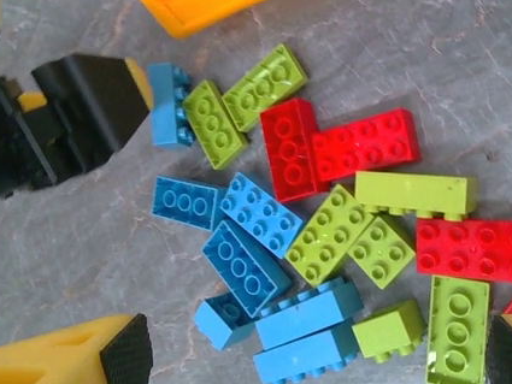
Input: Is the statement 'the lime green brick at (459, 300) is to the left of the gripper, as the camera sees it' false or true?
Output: false
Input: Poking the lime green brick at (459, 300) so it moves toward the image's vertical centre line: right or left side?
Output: right
